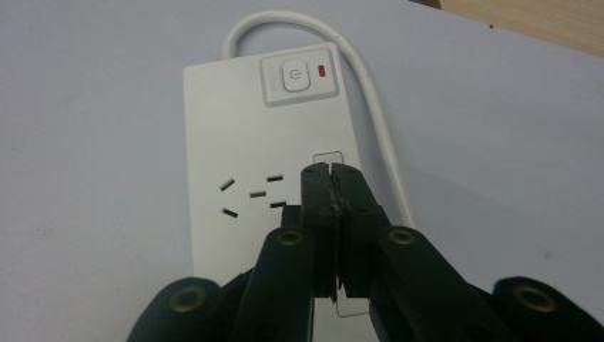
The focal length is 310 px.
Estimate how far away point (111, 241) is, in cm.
17.2
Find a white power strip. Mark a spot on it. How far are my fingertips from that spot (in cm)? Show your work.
Where the fingertips would meet: pixel (325, 194), depth ~ 11.2 cm
White power strip: pixel (267, 113), depth ~ 15.6 cm
Forward = object depth - fingertip depth = 15.6 - 11.2 = 4.4 cm
Right of the fingertips ~ -2.6 cm
Down from the fingertips ~ -3.8 cm
Distance = sqrt(forward**2 + right**2 + down**2) = sqrt(4.4**2 + (-2.6)**2 + (-3.8)**2) = 6.4 cm
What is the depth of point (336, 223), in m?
0.08
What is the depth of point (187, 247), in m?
0.17
